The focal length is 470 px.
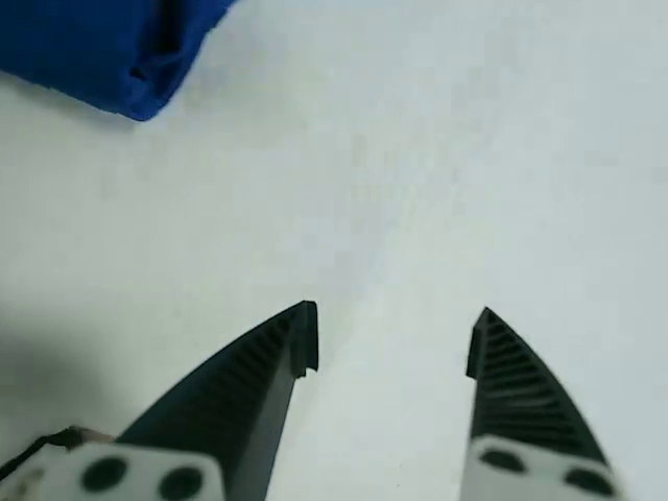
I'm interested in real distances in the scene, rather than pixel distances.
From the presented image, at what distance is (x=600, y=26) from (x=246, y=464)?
9.88 inches

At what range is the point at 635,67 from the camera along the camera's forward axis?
0.236 m

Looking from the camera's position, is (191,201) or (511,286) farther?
(511,286)

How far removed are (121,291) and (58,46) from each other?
0.105 metres

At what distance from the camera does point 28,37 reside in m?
0.181

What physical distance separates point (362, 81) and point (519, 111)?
0.079 m

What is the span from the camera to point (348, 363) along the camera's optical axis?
0.804 feet

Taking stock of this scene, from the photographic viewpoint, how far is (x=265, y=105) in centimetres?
21.2

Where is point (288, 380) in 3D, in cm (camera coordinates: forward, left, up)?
(11.5, 1.3, -3.2)

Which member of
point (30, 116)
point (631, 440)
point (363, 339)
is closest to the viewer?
point (30, 116)

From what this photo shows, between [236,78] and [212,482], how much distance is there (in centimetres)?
17.8

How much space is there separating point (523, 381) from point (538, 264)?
168 millimetres

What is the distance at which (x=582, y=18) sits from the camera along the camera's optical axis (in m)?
0.227

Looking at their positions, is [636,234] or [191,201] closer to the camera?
[191,201]

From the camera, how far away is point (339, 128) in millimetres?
220

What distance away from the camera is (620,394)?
27.6cm

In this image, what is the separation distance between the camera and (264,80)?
0.689 ft

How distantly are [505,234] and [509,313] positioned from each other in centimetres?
4.4

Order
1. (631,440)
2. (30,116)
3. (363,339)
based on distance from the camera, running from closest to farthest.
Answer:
(30,116) → (363,339) → (631,440)

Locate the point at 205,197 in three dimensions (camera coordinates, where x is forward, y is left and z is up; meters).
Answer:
(0.216, 0.063, 0.024)

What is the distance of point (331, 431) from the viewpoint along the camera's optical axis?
0.251 meters

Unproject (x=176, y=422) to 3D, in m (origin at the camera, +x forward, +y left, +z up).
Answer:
(0.086, 0.030, -0.031)

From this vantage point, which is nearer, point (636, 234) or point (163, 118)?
point (163, 118)
